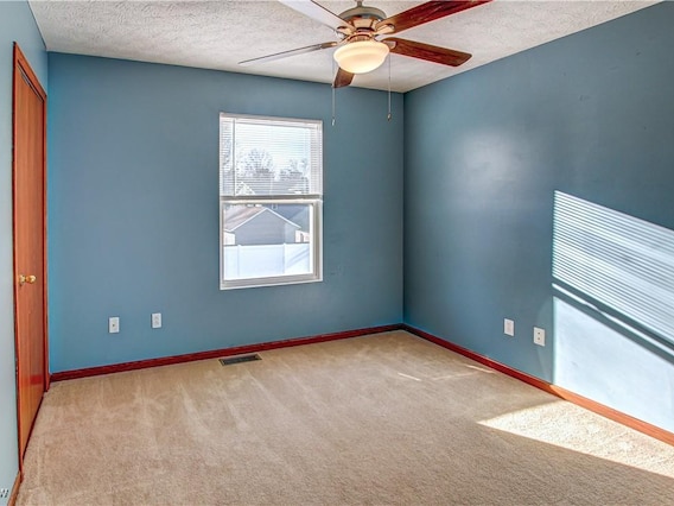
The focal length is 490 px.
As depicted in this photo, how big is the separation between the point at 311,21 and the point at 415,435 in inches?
98.5

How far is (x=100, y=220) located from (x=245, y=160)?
1256 mm

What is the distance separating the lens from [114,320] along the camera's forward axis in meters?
3.75

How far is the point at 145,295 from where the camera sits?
3851mm

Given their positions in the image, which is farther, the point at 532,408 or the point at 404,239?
the point at 404,239

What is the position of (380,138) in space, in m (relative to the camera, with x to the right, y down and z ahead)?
(0.42, -1.11, 4.81)

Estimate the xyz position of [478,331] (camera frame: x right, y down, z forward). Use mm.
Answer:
(1168, 651, 4121)

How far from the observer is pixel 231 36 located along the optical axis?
3199 mm

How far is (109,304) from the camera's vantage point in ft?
12.2

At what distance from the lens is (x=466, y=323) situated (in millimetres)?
4256

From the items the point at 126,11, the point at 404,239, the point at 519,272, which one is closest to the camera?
the point at 126,11

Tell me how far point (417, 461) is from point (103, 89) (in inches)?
130

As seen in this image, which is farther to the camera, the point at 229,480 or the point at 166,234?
the point at 166,234

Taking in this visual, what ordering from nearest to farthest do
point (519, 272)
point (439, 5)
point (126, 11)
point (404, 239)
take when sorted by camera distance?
point (439, 5)
point (126, 11)
point (519, 272)
point (404, 239)

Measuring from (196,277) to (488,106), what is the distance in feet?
8.89

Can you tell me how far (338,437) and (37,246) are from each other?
2192mm

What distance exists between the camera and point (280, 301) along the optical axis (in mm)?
4435

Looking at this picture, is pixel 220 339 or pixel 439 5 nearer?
pixel 439 5

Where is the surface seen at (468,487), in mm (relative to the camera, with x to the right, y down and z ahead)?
(606, 1086, 2313)

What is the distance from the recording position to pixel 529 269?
3646 mm

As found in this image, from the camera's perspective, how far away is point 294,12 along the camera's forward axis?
282 cm

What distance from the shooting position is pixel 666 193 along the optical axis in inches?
109

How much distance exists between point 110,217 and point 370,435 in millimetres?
2463
